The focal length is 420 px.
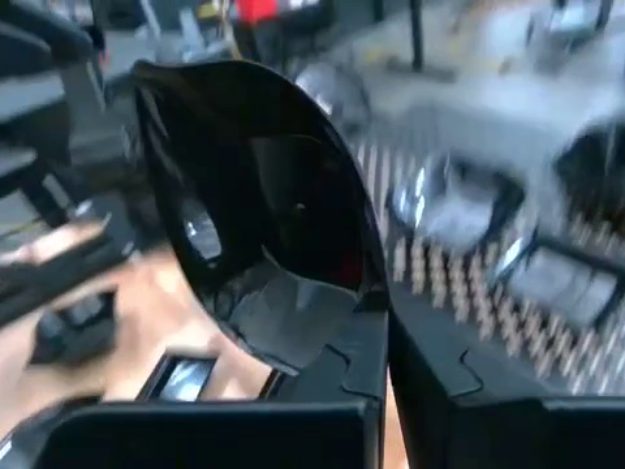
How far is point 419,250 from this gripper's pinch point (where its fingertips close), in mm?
155

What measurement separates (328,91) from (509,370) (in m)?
2.250

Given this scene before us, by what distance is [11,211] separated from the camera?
33.80 inches

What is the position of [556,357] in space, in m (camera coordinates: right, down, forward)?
(0.116, 0.059, 0.190)

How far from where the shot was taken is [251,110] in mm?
113

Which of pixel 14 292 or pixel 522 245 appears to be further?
pixel 14 292

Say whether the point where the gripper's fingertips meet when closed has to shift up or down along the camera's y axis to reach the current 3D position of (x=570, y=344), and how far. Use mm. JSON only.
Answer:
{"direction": "down", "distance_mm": 35}

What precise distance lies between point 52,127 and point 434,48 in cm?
347.2

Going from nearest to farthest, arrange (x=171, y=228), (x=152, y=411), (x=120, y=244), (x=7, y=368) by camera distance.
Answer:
(x=152, y=411) → (x=171, y=228) → (x=7, y=368) → (x=120, y=244)

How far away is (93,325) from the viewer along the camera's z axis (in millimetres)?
487

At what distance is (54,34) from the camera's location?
0.225 metres

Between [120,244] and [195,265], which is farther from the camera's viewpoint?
[120,244]

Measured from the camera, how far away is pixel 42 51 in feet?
0.661

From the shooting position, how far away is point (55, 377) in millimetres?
467

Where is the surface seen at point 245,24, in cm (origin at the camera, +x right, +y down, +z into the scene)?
(-34.9, -111.1, 225.9)

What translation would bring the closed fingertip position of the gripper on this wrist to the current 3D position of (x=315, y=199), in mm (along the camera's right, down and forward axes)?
(-19, -28, 8)

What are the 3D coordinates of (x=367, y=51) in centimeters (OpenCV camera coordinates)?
(50.8, -166.0, 378.9)

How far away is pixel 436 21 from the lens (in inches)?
165.26

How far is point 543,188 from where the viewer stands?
26.1 cm

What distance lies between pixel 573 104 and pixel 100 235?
2676 millimetres

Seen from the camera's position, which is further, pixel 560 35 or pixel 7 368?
pixel 560 35

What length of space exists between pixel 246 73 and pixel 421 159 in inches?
10.83

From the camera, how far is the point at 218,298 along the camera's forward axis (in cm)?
14.2

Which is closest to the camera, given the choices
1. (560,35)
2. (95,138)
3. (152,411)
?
(152,411)

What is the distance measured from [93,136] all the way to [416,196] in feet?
1.431

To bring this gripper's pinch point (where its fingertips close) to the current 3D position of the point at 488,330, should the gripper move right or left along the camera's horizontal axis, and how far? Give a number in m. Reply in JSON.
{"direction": "right", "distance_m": 0.071}

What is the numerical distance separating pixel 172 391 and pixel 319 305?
13.13 inches
